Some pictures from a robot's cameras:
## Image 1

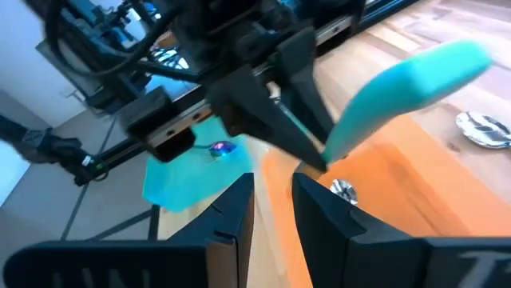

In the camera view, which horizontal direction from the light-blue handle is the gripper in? Left.
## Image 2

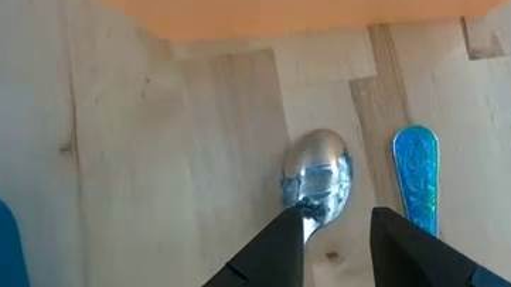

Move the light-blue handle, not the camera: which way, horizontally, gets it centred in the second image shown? Left.
